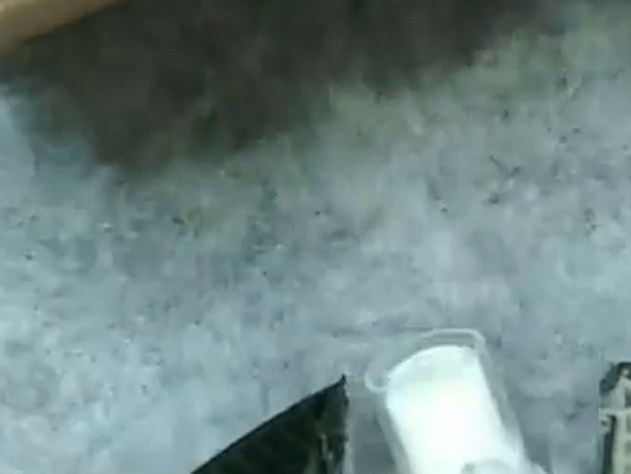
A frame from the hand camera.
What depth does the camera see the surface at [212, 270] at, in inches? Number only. 4.9
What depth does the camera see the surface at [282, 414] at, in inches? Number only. 5.0
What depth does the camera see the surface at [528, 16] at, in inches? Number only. 4.4
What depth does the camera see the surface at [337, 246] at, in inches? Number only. 4.8
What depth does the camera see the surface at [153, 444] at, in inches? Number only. 5.2
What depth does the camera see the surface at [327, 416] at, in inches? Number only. 4.9
